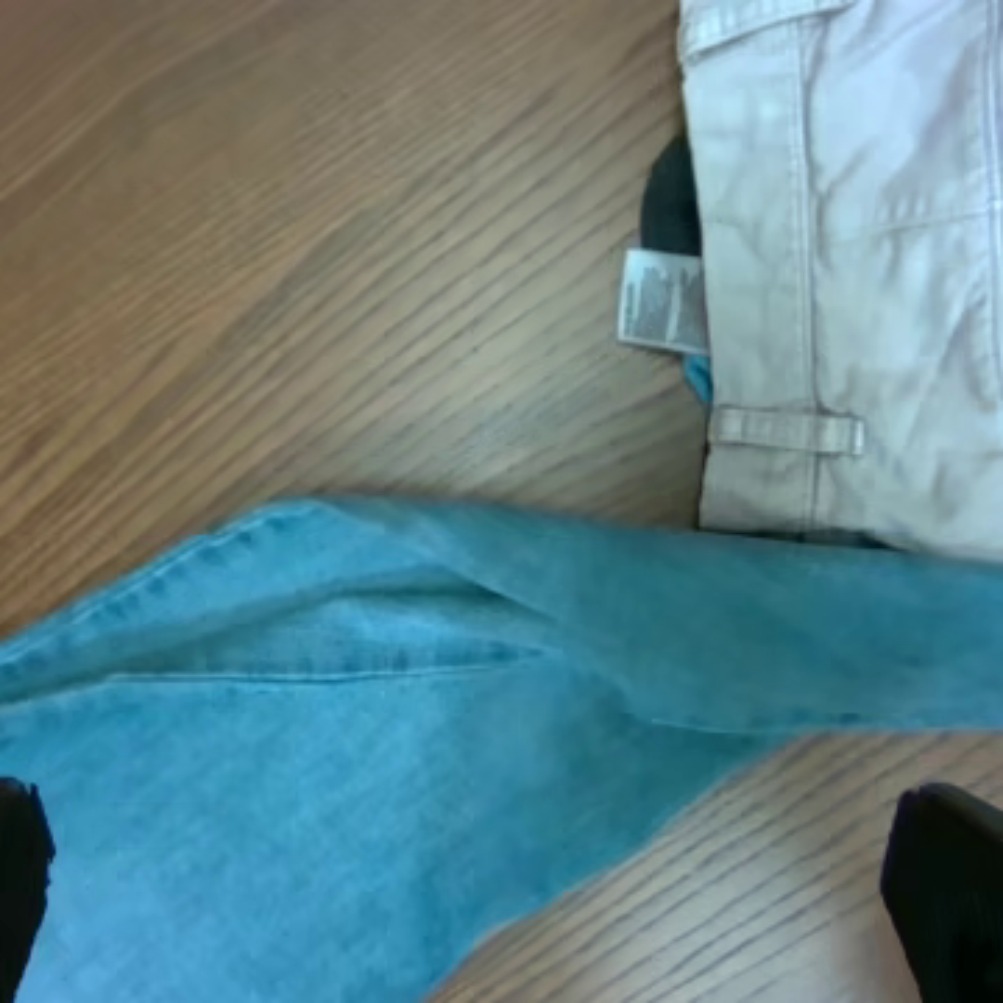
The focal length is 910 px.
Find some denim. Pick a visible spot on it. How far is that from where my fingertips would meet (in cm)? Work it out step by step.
Where the fingertips would meet: pixel (463, 829), depth ≈ 9.5 cm
Denim: pixel (383, 711), depth ≈ 39.4 cm
Ahead = object depth − fingertip depth = 39.4 − 9.5 = 29.9 cm
Right of the fingertips ≈ -3.6 cm
Down from the fingertips ≈ 5.8 cm
Straight-line distance = √(ahead² + right² + down²) = √(29.9² + (-3.6)² + 5.8²) = 30.7 cm
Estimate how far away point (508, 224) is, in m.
0.376
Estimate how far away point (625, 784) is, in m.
0.370
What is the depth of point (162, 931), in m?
0.413
